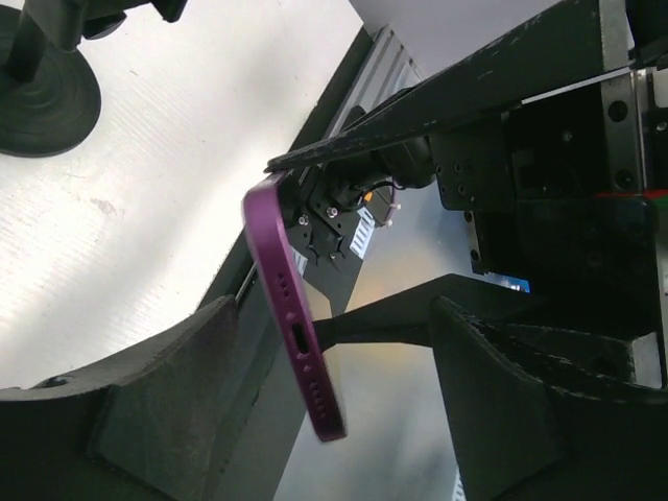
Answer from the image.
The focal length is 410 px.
Distance of the point at (185, 425) from camera < 20cm?

yes

Distance of the point at (158, 38) from camera < 20cm?

no

Distance of the point at (387, 440) from camera < 100cm?

yes

Distance of the point at (450, 167) from camera < 11cm?

no

Distance of the point at (296, 467) from camera < 60cm?

yes

Distance of the point at (69, 434) from camera < 10cm?

yes

